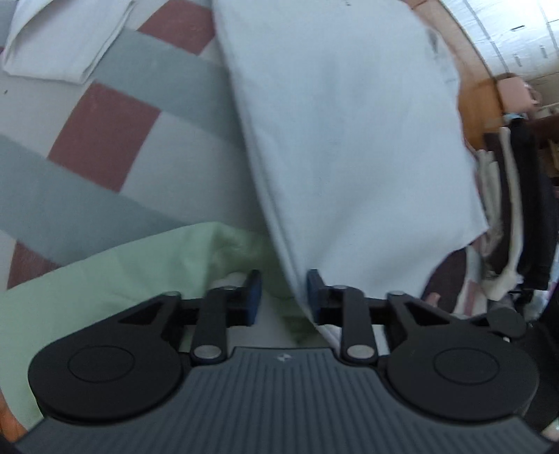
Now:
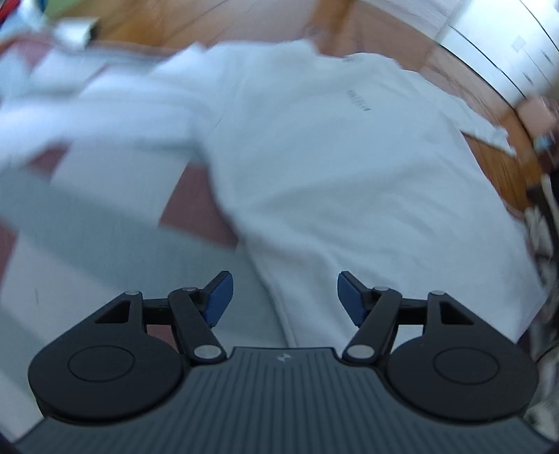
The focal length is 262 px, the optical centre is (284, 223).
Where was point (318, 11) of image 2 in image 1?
out of view
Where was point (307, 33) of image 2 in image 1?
out of view
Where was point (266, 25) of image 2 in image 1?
out of view
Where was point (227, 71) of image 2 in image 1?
out of view
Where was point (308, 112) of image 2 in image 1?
out of view
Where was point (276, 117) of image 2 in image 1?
out of view
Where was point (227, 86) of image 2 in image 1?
out of view
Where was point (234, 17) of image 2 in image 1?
out of view
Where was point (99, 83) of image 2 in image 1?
out of view
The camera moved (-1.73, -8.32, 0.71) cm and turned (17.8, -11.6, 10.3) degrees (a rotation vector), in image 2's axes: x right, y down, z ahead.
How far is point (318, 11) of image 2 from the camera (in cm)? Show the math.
In image 1: out of view, so can't triangulate
Depth ≈ 57.1 cm
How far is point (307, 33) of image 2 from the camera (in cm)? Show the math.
In image 1: out of view, so can't triangulate
Depth ≈ 46.2 cm
